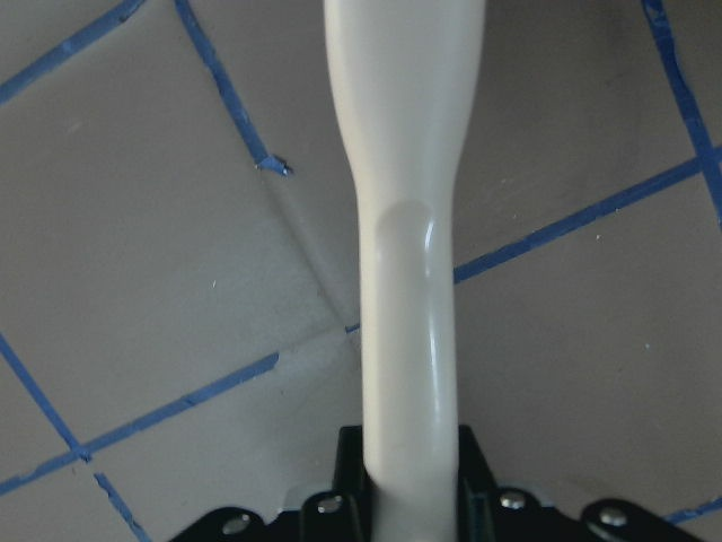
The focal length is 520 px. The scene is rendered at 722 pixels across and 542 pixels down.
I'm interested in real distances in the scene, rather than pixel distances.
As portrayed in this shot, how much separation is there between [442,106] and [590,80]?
228 mm

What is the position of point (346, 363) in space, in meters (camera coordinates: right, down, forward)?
(-0.012, 0.064, 0.370)

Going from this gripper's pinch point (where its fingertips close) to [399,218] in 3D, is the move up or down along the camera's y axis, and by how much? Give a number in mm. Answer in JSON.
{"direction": "up", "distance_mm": 70}

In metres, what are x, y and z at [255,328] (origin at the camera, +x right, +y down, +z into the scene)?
(-0.076, 0.039, 0.368)

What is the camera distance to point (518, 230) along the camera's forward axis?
0.334 metres

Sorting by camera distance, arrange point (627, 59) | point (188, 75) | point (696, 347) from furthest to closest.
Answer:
point (696, 347)
point (188, 75)
point (627, 59)

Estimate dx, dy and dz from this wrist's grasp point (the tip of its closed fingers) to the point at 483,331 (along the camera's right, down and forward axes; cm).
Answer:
(6.8, -1.8, 19.5)

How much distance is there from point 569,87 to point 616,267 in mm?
116

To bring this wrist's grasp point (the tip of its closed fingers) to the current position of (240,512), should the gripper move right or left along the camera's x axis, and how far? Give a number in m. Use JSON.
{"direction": "left", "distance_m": 0.038}

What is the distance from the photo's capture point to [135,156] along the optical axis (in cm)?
34.0

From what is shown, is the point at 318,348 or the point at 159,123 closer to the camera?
the point at 159,123

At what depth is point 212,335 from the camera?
0.373 metres

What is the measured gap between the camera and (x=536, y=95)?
1.019ft

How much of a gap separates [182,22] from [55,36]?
0.082 metres

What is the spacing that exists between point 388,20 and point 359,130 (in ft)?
0.080

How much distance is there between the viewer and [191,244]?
0.355 m

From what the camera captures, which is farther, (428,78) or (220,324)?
(220,324)

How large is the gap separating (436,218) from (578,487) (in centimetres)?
33.8

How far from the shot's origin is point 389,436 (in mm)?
126

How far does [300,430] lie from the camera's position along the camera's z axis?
0.388m

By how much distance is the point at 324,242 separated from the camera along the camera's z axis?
0.347 m

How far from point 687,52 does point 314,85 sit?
0.217 metres

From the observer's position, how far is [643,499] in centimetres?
38.1

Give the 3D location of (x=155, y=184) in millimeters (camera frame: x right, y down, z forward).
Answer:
(-138, -58, 345)

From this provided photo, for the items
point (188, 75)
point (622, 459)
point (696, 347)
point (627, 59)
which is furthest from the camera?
point (622, 459)

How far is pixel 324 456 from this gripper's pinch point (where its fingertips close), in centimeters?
25.0

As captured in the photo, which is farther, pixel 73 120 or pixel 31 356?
pixel 31 356
